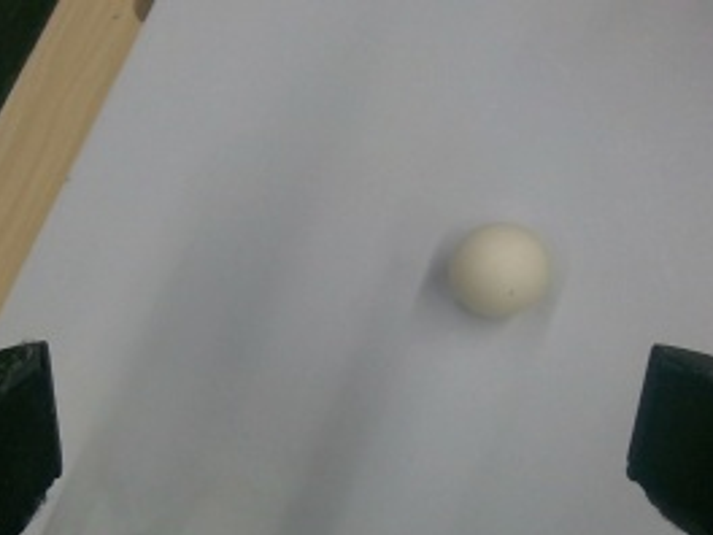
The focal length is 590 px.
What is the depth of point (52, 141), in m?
0.370
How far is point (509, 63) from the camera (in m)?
0.291
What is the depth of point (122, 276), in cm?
31.5
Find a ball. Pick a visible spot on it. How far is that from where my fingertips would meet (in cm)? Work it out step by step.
Where the fingertips would meet: pixel (345, 358), depth ≈ 11.2 cm
Ball: pixel (498, 271), depth ≈ 22.9 cm
Ahead = object depth − fingertip depth = 22.9 − 11.2 = 11.7 cm
Right of the fingertips ≈ 7.1 cm
Down from the fingertips ≈ -2.7 cm
Straight-line distance = √(ahead² + right² + down²) = √(11.7² + 7.1² + (-2.7)²) = 13.9 cm
